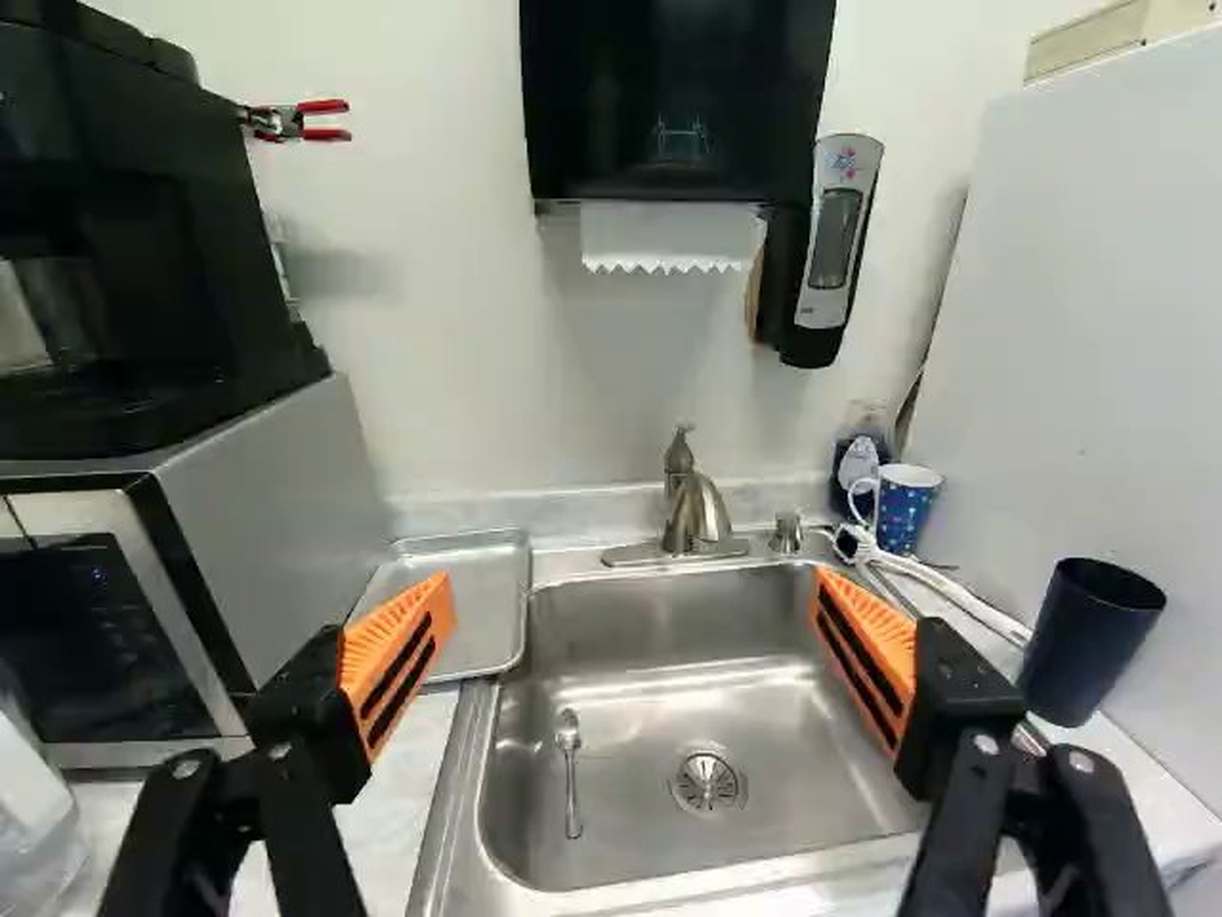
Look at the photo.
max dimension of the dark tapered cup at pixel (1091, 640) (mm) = 182
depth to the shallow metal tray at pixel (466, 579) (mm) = 723
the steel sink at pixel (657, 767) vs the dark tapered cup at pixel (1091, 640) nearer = dark tapered cup
